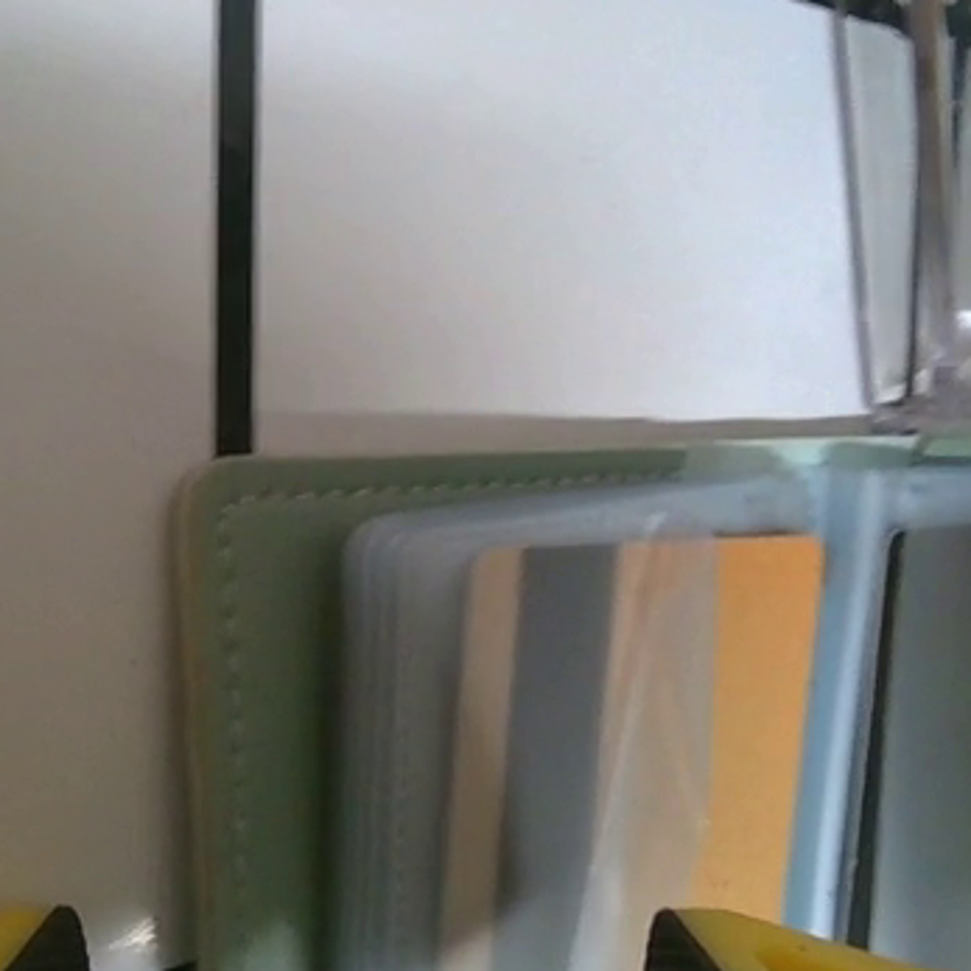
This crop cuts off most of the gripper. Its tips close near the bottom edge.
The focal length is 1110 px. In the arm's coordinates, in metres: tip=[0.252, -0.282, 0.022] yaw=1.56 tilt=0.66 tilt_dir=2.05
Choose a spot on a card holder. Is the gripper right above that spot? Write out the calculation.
Card holder: pixel (267, 717)
Where the gripper would land: (293, 902)
Offset right in the image ~ -0.002 m
Offset up in the image ~ 0.018 m
Image right, in the arm's axes = (cos(yaw), sin(yaw)) = (cos(1.56), sin(1.56)) = (0.011, 1.000)
Image up, in the arm's axes = (-sin(yaw), cos(yaw)) = (-1.000, 0.011)
Move = offset right * image right + offset up * image up = -0.002 * (0.011, 1.000) + 0.018 * (-1.000, 0.011) = (-0.018, -0.002) m
Target = tip + move = (0.252, -0.282) + (-0.018, -0.002) = (0.234, -0.284) m
Length of the move = sqrt((-0.018)**2 + (-0.002)**2) = 0.018 m
Lined up (within 0.02 m)? 0.018 < 0.02, so yes
